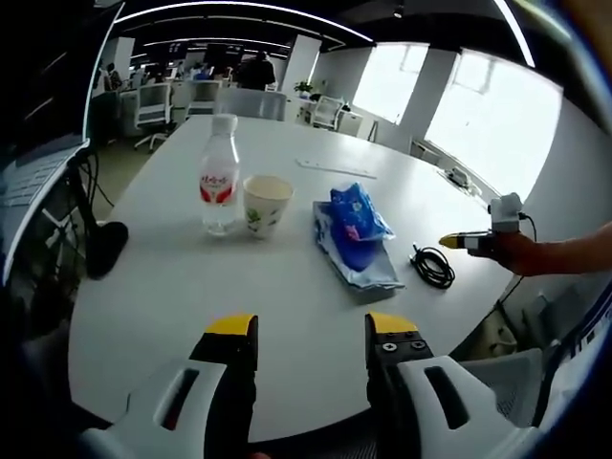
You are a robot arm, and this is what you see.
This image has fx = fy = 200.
Input: Can you estimate how long the paper cup @ [266, 204] is?
Output: 9.7 cm
Input: Now determine: the round white table @ [163, 287] or the thin flat strip @ [335, 166], which is farther from the camera?
Output: the thin flat strip
Input: The paper cup @ [266, 204] and the thin flat strip @ [335, 166]: distance?
Output: 43.3 cm
